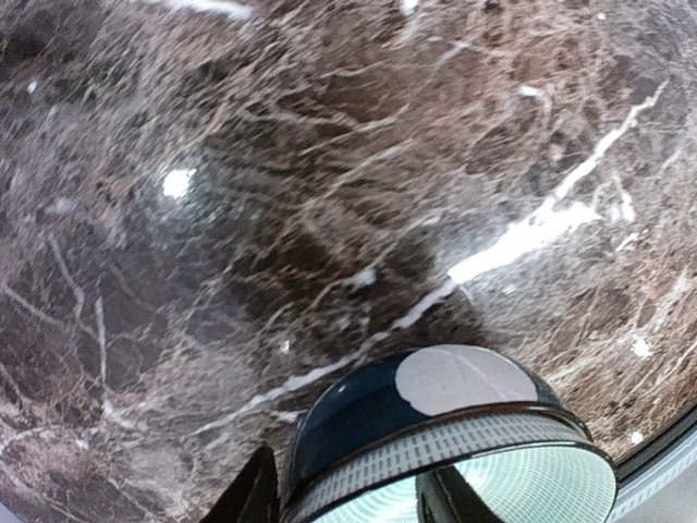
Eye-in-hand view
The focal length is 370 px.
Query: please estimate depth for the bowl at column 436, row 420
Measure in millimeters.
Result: approximately 81 mm
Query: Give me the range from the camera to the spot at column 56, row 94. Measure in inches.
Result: approximately 4 in
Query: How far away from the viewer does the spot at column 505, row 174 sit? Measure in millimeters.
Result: approximately 126 mm
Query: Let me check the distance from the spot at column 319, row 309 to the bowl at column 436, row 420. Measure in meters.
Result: approximately 0.07 m
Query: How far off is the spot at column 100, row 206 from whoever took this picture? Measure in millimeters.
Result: approximately 119 mm
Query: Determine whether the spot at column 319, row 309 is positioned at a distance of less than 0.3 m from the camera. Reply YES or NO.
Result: YES
